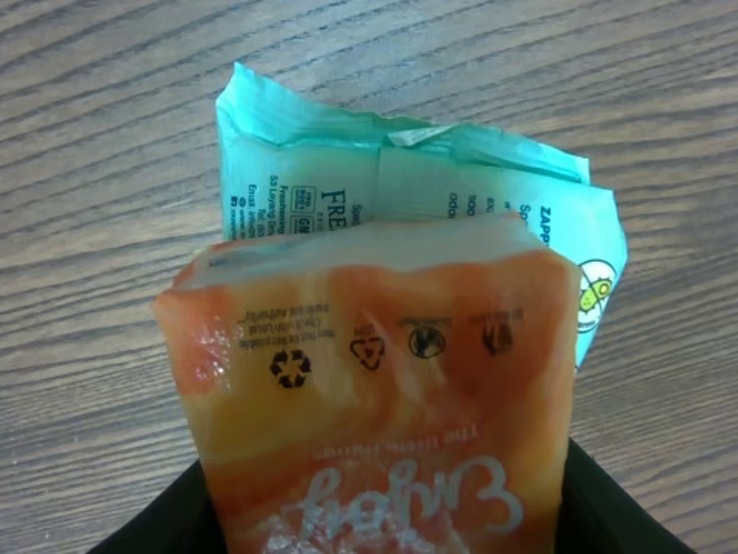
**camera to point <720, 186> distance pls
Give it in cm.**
Roughly 19.6 centimeters.

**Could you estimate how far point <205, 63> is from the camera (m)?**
0.179 meters, roughly.

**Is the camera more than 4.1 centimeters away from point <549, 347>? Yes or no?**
yes

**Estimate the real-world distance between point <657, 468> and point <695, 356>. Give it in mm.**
About 56 millimeters.

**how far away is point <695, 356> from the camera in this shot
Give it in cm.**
Estimated at 21.3 centimeters.

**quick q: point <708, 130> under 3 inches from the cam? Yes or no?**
no

